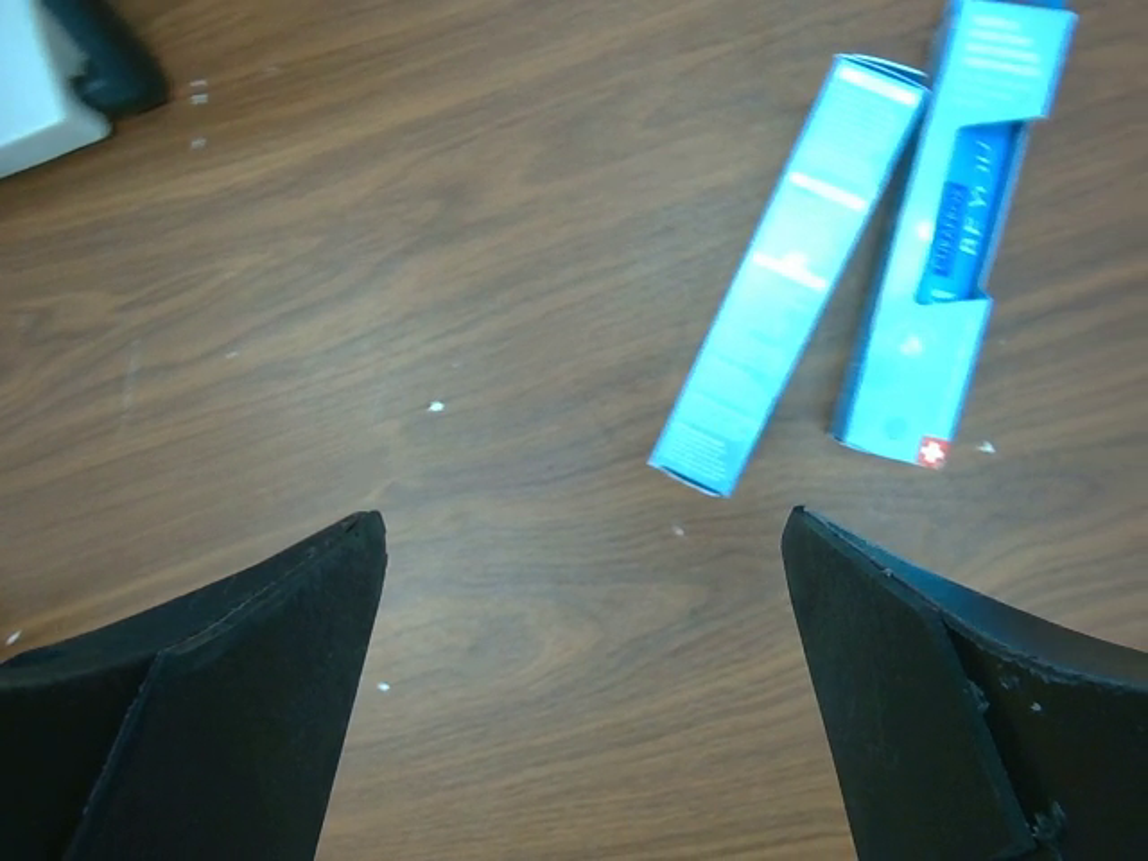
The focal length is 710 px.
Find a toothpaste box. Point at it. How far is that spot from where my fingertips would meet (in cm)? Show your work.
Where the fingertips would meet: at (581, 526), depth ≈ 14.9 cm
Toothpaste box: at (867, 108), depth ≈ 23.9 cm
Ahead = object depth - fingertip depth = 23.9 - 14.9 = 9.0 cm
Right of the fingertips ≈ 9.7 cm
Down from the fingertips ≈ -13.2 cm
Total distance = √(ahead² + right² + down²) = √(9.0² + 9.7² + (-13.2)²) = 18.7 cm
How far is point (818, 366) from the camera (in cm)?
28.8
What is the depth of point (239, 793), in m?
0.089
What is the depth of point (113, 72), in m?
0.297
